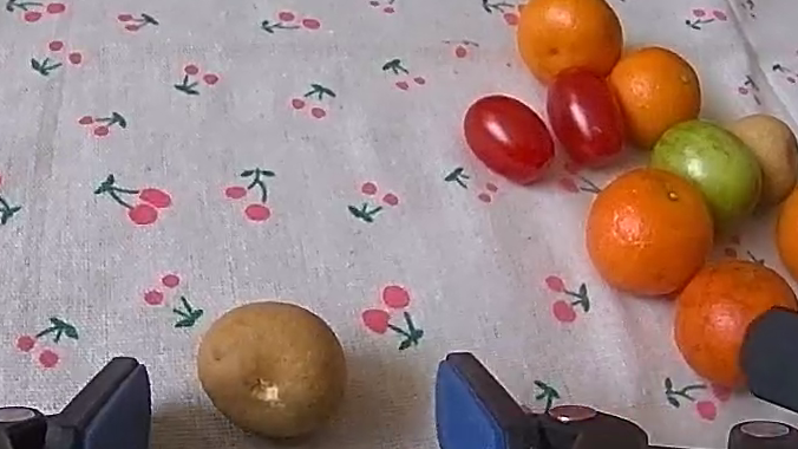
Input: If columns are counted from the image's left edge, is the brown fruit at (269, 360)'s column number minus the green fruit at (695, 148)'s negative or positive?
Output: Negative
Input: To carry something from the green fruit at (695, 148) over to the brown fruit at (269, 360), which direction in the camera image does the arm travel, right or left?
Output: Left
